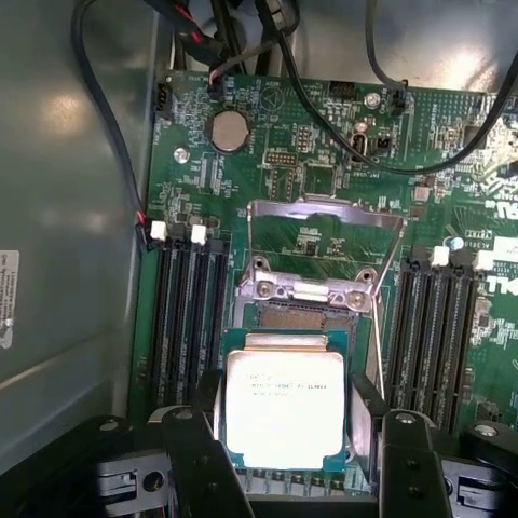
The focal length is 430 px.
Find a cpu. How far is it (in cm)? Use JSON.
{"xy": [286, 398], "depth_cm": 14.0}
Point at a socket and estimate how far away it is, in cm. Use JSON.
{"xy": [301, 313], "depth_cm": 21.8}
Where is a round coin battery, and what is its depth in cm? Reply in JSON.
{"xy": [229, 130], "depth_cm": 21.7}
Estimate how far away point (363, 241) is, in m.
0.218
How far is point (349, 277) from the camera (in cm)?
22.0
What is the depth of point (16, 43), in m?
0.119
